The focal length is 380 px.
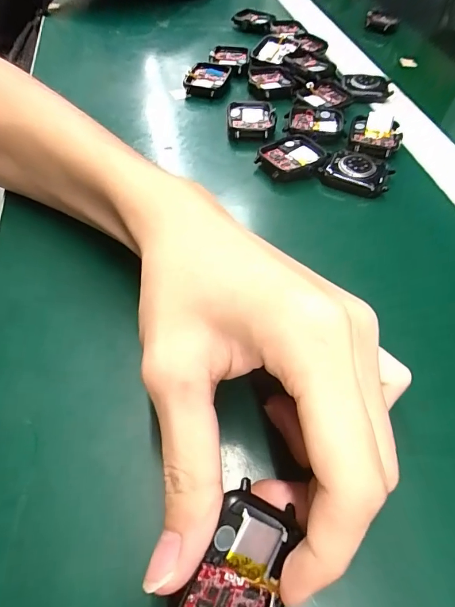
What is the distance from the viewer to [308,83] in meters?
0.33

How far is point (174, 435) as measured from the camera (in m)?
0.12

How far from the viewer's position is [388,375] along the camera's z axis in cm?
16.1

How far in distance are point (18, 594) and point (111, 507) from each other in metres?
0.04

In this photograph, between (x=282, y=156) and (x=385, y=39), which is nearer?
(x=282, y=156)

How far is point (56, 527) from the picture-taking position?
0.469ft

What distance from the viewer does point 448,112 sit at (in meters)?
0.45

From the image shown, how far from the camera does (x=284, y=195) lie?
0.27m

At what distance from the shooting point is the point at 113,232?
0.20 meters

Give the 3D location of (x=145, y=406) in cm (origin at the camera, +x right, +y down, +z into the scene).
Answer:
(-3.6, 4.5, 16.8)

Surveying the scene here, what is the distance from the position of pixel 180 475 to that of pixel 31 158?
0.19 meters

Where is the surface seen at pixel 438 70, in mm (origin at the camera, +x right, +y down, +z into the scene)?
(226, -250, 412)

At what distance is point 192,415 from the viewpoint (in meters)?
0.12

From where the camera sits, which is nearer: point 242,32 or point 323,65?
point 323,65

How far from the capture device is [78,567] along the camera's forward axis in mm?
138

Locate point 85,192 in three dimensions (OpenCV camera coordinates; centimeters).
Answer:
(-7.2, -5.6, 19.4)

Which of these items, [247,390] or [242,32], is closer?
[247,390]

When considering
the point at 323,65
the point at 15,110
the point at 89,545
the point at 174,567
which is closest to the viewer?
the point at 174,567

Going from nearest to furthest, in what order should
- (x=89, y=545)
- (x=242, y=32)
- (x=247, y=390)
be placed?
(x=89, y=545) < (x=247, y=390) < (x=242, y=32)

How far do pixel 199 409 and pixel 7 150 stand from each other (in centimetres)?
19.4

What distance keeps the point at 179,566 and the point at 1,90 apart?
267 mm

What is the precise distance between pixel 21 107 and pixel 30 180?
1.72 inches

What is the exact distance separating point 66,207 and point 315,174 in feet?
0.54
